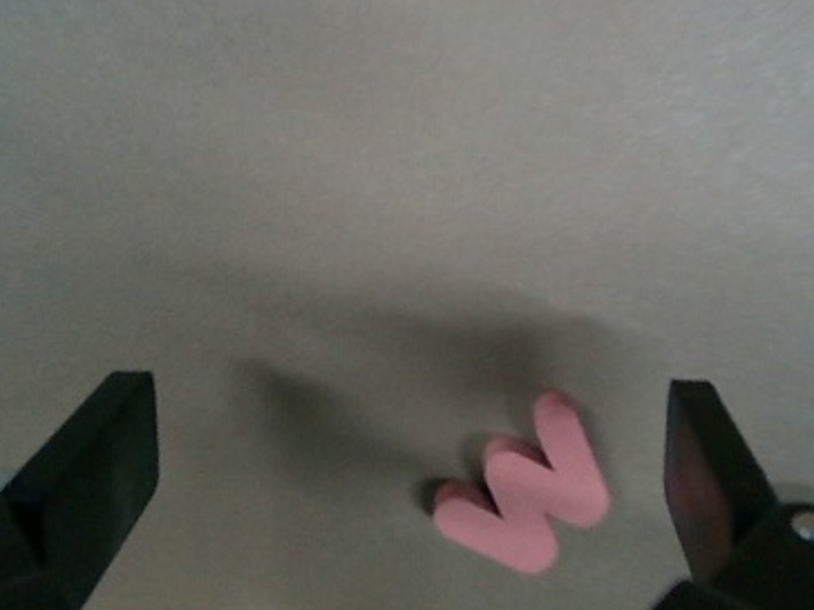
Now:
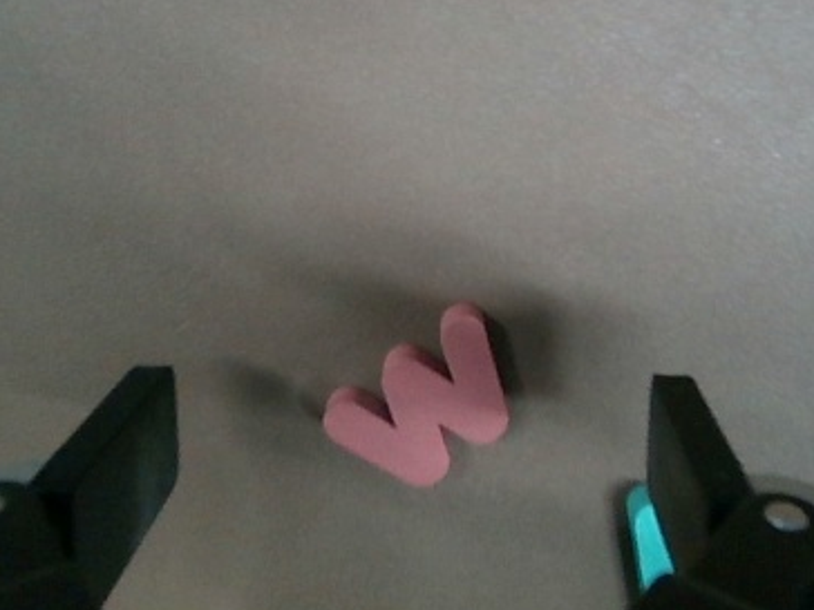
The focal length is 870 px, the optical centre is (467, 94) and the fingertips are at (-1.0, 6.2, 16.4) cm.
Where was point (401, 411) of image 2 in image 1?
[507, 502]
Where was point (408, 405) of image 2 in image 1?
[513, 497]
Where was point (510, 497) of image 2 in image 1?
[619, 578]
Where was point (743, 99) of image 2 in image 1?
[791, 167]
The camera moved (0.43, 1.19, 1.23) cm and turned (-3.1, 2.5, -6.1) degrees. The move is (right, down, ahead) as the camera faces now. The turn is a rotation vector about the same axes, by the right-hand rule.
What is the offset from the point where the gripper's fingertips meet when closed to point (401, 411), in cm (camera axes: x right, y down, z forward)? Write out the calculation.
In image 1: (507, 502)
Lens distortion: small
Corrected for the turn = (507, 502) rotated by (3.1, -2.5, 6.1) degrees = (428, 446)
Shift in y = 446 - 411 = 35 px
Pixels from centre = 446 - 94 = 352 px
Depth = (focal length * move down - pixels from centre * move ahead) / shift = (870 * 1.19 - 352 * 1.23) / 35 = (1035.3 - 432.96) / 35 = 602.34 / 35 = 17.2 cm
Right of the camera = (x - centre x) * depth / focal length = (401 - 467) * 17.2 / 870 = -1.3 cm
Down from the camera = (y - centre y) * depth / focal length = (411 - 94) * 17.2 / 870 = 6.3 cm
Offset = (right, down, depth) - fingertips = (-1.3, 6.3, 17.2) - (-1.0, 6.2, 16.4) = (-0.3, 0.1, 0.8) cm
Is that point where the fingertips would close? maybe
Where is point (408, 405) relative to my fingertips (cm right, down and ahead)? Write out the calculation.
In image 1: (513, 497)
Lens distortion: small
Corrected for the turn = (513, 497) rotated by (3.1, -2.5, 6.1) degrees = (435, 442)
Shift in y = 442 - 405 = 37 px
Pixels from centre = 442 - 94 = 348 px
Depth = (focal length * move down - pixels from centre * move ahead) / shift = (870 * 1.19 - 348 * 1.23) / 37 = (1035.3 - 428.04) / 37 = 607.26 / 37 = 16.4 cm
Right of the camera = (x - centre x) * depth / focal length = (408 - 467) * 16.4 / 870 = -1.1 cm
Down from the camera = (y - centre y) * depth / focal length = (405 - 94) * 16.4 / 870 = 5.9 cm
Offset = (right, down, depth) - fingertips = (-1.1, 5.9, 16.4) - (-1.0, 6.2, 16.4) = (-0.1, -0.3, 0.0) cm
Is that point where the fingertips would close? yes
